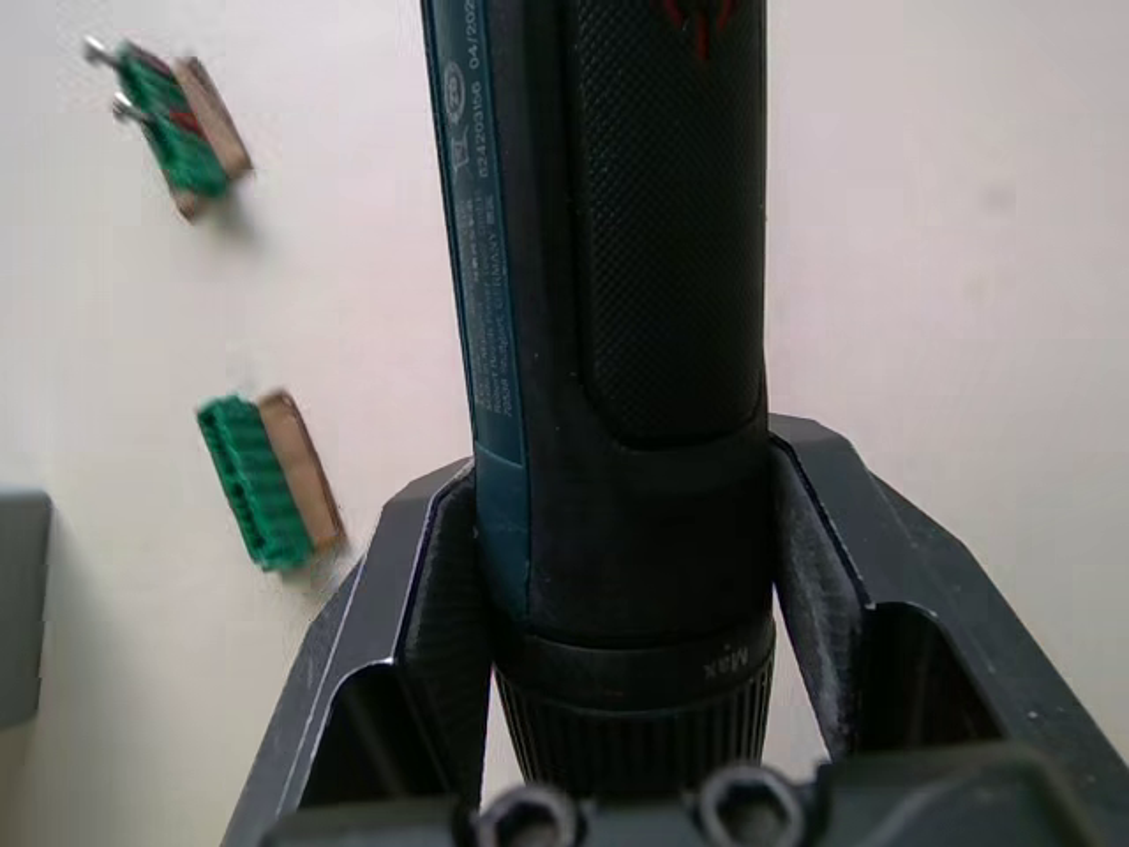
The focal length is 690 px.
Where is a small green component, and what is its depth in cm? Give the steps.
Pixel: (253, 480)
Edge pixels: (220, 400), (288, 568)
Size in pixels = √((288 − 220)² + (568 − 400)²) = 181 px
Physical size ≈ 4.9 cm
Depth = focal length × physical size ÷ size in pixels = 690 × 4.9 ÷ 181 = 18.7 cm
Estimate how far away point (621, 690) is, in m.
0.076
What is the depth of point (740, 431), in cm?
7.3
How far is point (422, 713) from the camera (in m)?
0.064
